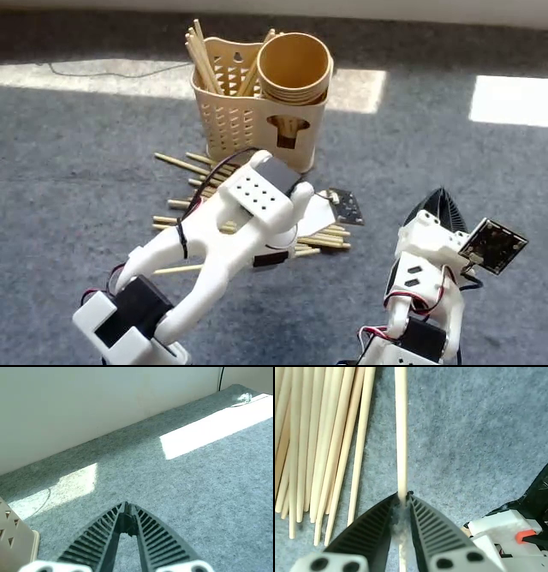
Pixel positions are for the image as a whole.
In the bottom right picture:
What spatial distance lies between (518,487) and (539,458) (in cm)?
3.5

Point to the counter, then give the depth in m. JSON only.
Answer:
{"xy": [480, 431], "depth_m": 0.154}

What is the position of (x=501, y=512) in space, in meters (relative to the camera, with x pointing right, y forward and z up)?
(0.100, 0.214, -0.048)

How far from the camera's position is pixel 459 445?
16.1 centimetres

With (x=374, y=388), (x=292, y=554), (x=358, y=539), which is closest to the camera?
(x=358, y=539)

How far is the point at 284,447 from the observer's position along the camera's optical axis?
14.6cm

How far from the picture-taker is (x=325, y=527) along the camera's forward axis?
206 mm

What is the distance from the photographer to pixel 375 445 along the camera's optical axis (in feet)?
0.51

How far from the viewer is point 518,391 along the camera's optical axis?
13.8 cm

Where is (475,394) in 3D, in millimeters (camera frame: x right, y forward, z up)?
(45, 137, 53)

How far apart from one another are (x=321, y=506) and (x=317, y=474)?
0.130 ft

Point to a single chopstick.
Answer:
[400, 431]

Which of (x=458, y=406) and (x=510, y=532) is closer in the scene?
(x=458, y=406)

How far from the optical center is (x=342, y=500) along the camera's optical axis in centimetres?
18.7

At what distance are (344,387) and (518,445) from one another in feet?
0.47

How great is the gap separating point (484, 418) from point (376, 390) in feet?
0.27

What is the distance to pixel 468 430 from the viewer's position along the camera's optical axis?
6.01 inches

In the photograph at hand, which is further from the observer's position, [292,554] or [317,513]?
[292,554]

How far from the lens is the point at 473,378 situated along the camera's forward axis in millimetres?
130
